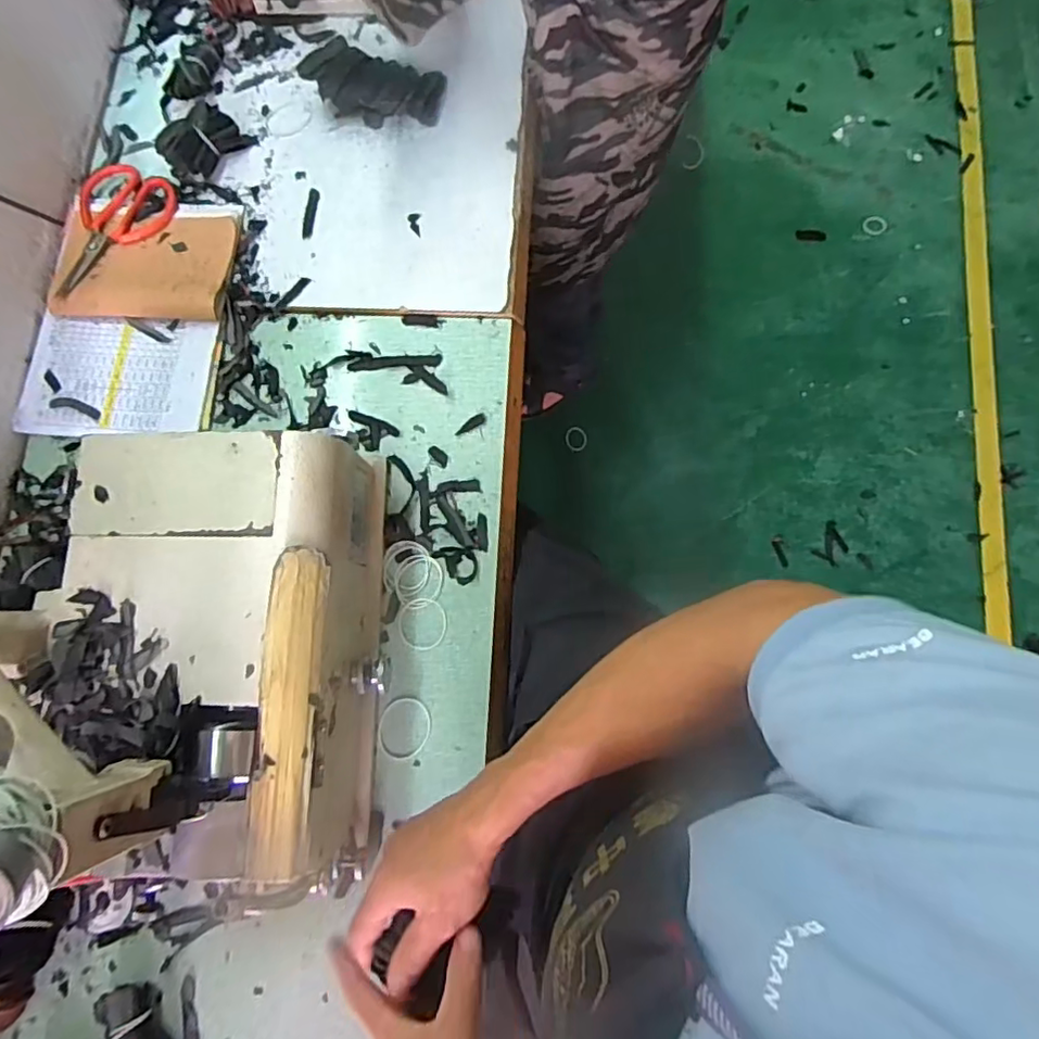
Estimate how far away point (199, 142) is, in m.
0.75
